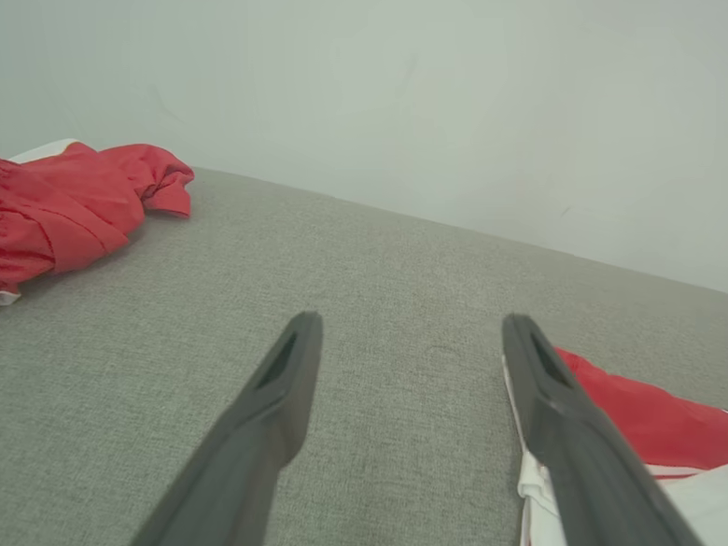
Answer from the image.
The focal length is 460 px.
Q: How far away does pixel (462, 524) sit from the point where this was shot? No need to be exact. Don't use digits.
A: Twenty centimetres
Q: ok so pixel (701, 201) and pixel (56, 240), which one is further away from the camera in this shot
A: Pixel (701, 201)
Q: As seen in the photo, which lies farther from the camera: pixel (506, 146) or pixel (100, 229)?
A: Pixel (506, 146)
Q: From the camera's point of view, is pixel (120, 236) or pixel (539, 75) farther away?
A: Pixel (539, 75)
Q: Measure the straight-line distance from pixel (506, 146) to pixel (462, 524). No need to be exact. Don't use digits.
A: Fifty-three centimetres
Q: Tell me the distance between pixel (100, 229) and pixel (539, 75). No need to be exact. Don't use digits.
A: Fifty-two centimetres
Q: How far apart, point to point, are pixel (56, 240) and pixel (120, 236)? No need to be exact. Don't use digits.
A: Four centimetres
